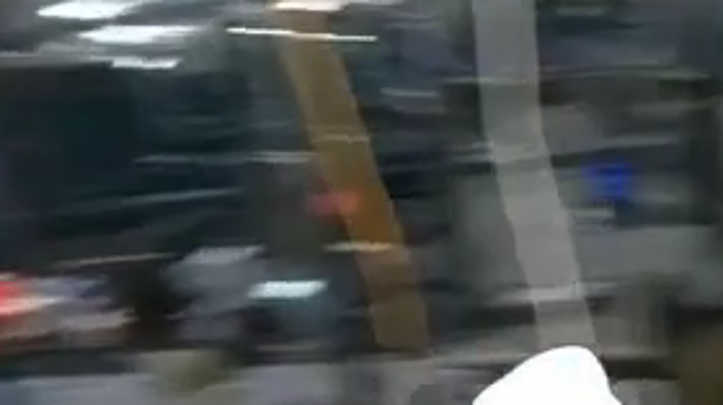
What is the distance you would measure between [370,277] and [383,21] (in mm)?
1050

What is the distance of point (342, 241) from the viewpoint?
11.811 feet

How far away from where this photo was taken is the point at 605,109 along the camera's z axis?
3257 mm

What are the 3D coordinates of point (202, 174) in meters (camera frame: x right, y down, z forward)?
(-0.687, -0.117, 3.828)

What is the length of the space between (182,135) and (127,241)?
1.819ft

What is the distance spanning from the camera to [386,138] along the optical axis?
355.3 cm

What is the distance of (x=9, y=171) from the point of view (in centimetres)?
408.1

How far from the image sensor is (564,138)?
10.879ft

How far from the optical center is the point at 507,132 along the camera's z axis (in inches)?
133.51

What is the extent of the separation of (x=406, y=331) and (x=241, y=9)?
60.43 inches

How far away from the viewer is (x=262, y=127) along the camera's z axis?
146.99 inches

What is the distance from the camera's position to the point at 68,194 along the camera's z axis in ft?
13.175

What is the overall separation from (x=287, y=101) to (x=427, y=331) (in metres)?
1.149

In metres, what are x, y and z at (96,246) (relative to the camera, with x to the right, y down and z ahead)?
(-1.199, 0.210, 3.994)

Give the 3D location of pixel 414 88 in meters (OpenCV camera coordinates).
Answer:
(0.228, -0.463, 3.502)

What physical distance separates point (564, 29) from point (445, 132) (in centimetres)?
62.5

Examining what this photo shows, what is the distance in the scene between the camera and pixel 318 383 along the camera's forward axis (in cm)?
387.2
